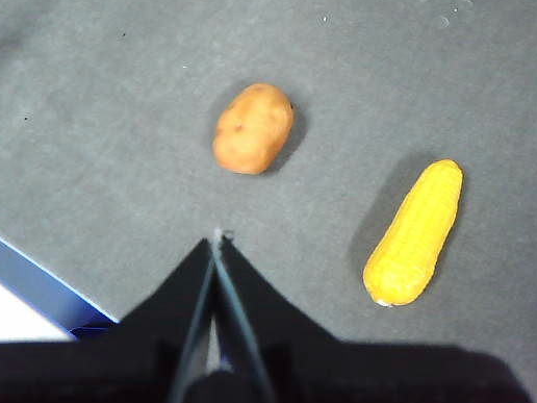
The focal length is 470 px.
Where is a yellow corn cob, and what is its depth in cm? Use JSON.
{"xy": [399, 270], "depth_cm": 35.0}
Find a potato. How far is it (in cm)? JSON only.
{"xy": [253, 128], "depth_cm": 40.5}
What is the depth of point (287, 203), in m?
0.429
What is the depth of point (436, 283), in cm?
38.2
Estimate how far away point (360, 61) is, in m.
0.481
